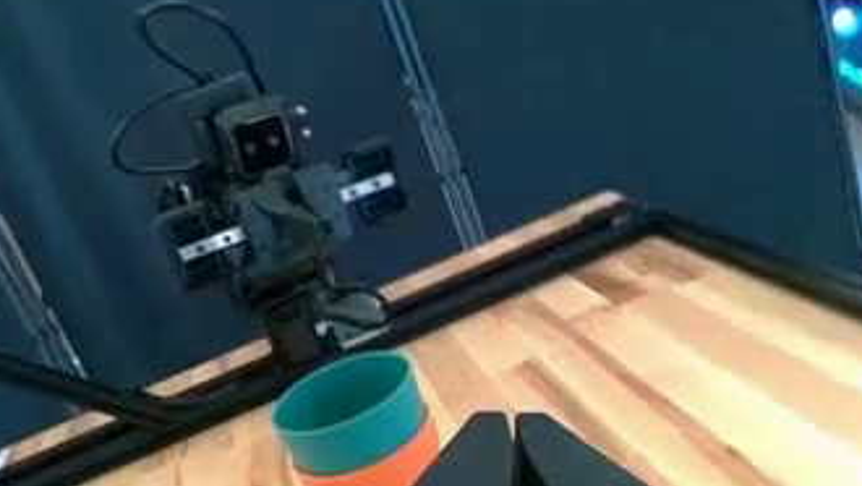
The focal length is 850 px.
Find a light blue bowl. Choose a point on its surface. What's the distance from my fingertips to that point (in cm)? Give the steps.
Where the fingertips would meet: pixel (520, 455), depth: about 10.9 cm
Light blue bowl: pixel (325, 401), depth: about 47.2 cm
Forward = object depth - fingertip depth = 47.2 - 10.9 = 36.3 cm
Right of the fingertips: about -7.3 cm
Down from the fingertips: about 3.2 cm
Distance = sqrt(forward^2 + right^2 + down^2) = sqrt(36.3^2 + (-7.3)^2 + 3.2^2) = 37.2 cm
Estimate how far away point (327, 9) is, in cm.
152.8
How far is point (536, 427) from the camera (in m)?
0.100
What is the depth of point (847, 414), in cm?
49.1
